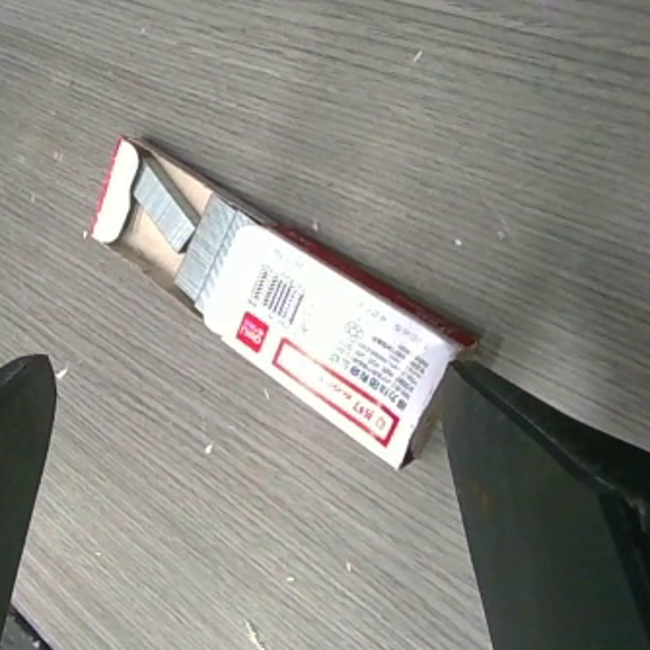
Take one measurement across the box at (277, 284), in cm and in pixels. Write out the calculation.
Physical size: about 4.1 cm
Endpoints: (237, 351), (306, 236)
Apparent size = sqrt((306 - 237)^2 + (351 - 236)^2) = 134 px
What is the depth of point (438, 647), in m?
0.21
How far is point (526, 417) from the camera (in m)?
0.11
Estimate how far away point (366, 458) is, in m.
0.22
